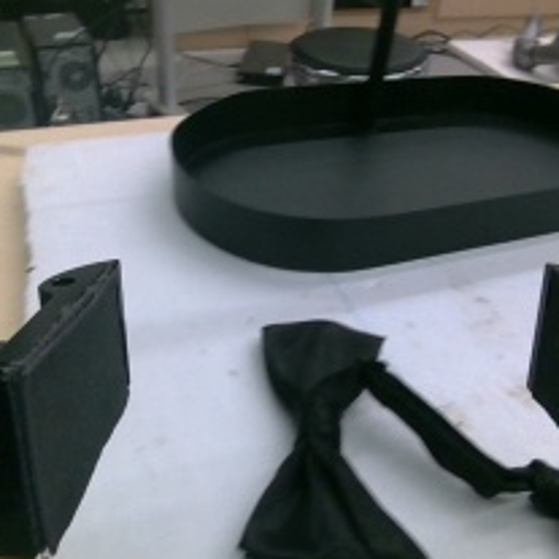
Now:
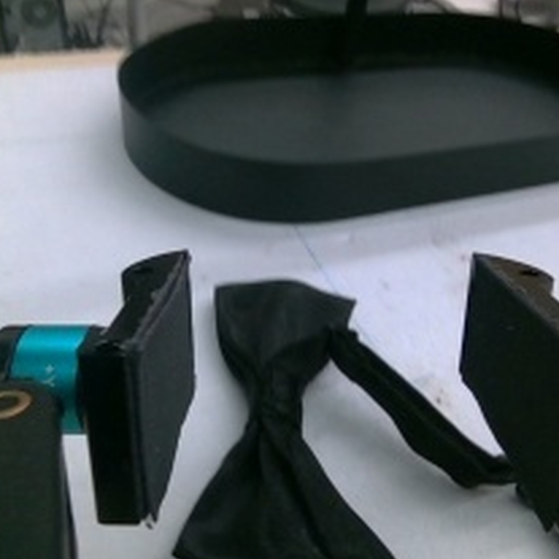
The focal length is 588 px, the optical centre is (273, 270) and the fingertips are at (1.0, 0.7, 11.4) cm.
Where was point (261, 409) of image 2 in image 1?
[307, 429]
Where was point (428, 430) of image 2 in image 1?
[452, 448]
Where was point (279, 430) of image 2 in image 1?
[323, 447]
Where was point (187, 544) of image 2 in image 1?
[249, 539]
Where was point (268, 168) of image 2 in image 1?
[304, 225]
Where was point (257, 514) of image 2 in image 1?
[307, 515]
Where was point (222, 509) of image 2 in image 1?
[276, 510]
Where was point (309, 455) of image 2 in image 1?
[349, 468]
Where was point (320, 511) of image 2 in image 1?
[360, 513]
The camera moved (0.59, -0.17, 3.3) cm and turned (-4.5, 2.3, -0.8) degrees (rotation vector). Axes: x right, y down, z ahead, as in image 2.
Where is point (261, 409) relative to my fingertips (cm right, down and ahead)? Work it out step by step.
In image 1: (307, 429)
Lens distortion: small
With the camera's turn undone = (307, 429) rotated by (4.5, -2.3, 0.8) degrees = (281, 380)
Disparity in y = 380 - 409 = -29 px
Pixels from centre = 380 - 270 = 110 px
Depth = (focal length × move down - pixels from centre × move ahead) / disparity = (588 × (-0.17) - 110 × 3.3) / (-29) = (-99.96 - 363) / (-29) = -462.96 / (-29) = 16.0 cm
Right of the camera = (x - centre x) × depth / focal length = (261 - 273) × 16.0 / 588 = -0.3 cm
Down from the camera = (y - centre y) × depth / focal length = (409 - 270) × 16.0 / 588 = 3.8 cm
Offset = (right, down, depth) - fingertips = (-0.3, 3.8, 16.0) - (1.0, 0.7, 11.4) = (-1.3, 3.1, 4.6) cm
Between the fingers? no
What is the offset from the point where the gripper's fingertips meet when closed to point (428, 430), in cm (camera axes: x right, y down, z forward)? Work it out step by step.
In image 1: (452, 448)
Lens distortion: small
With the camera's turn undone = (452, 448) rotated by (4.5, -2.3, 0.8) degrees = (421, 399)
Disparity in y = 399 - 430 = -31 px
Pixels from centre = 399 - 270 = 129 px
Depth = (focal length × move down - pixels from centre × move ahead) / disparity = (588 × (-0.17) - 129 × 3.3) / (-31) = (-99.96 - 425.7) / (-31) = -525.66 / (-31) = 17.0 cm
Right of the camera = (x - centre x) × depth / focal length = (428 - 273) × 17.0 / 588 = 4.5 cm
Down from the camera = (y - centre y) × depth / focal length = (430 - 270) × 17.0 / 588 = 4.6 cm
Offset = (right, down, depth) - fingertips = (4.5, 4.6, 17.0) - (1.0, 0.7, 11.4) = (3.5, 3.9, 5.6) cm
Between the fingers? no
